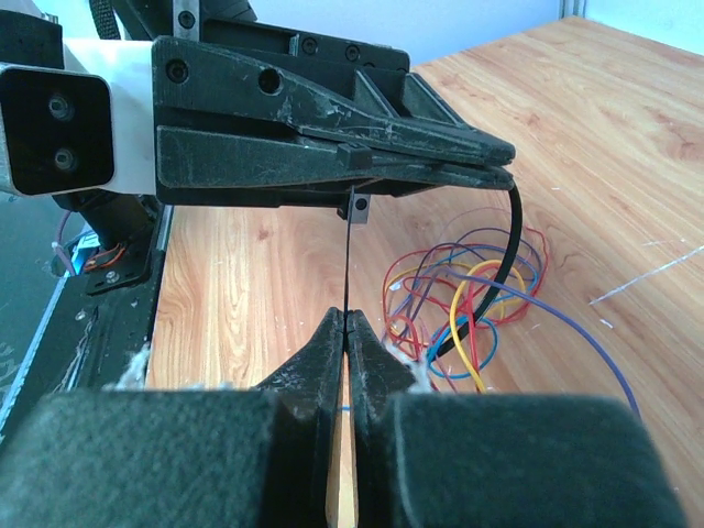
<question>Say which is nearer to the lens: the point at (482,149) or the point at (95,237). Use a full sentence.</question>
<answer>Checking the point at (482,149) against the point at (95,237), the one with less depth is the point at (482,149).</answer>
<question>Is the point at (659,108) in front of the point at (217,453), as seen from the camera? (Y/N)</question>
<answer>N</answer>
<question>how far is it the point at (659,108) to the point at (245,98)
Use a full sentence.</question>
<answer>Taking depth into account, the point at (659,108) and the point at (245,98) are 525 millimetres apart.</answer>
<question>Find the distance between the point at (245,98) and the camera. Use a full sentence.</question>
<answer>The depth of the point at (245,98) is 136 millimetres.</answer>
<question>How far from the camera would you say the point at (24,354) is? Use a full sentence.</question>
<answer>Looking through the camera, the point at (24,354) is about 420 millimetres away.</answer>
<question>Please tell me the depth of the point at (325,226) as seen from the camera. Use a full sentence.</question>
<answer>The point at (325,226) has a depth from the camera of 459 millimetres.</answer>
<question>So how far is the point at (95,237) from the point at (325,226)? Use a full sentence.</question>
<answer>From the point at (95,237) to the point at (325,226) it is 325 millimetres.</answer>
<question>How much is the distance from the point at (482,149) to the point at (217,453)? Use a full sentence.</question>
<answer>The Euclidean distance from the point at (482,149) to the point at (217,453) measures 110 millimetres.</answer>
